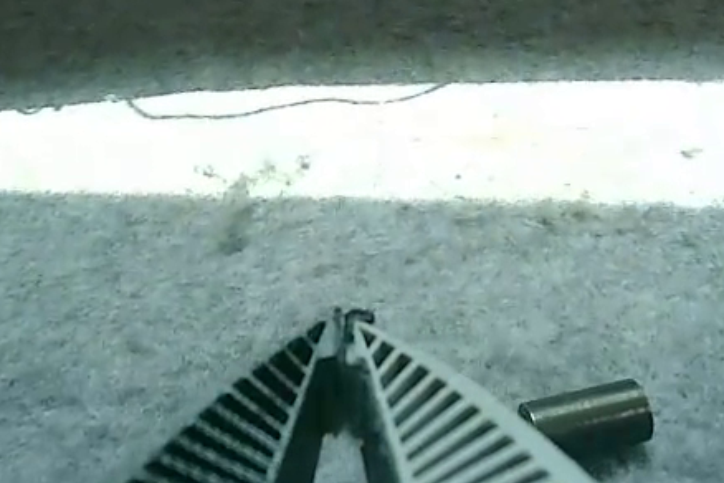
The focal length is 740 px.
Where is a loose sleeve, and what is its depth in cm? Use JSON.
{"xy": [587, 412], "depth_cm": 21.0}
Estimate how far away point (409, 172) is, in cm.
31.1
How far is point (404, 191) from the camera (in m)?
0.303
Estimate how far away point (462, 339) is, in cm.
24.8
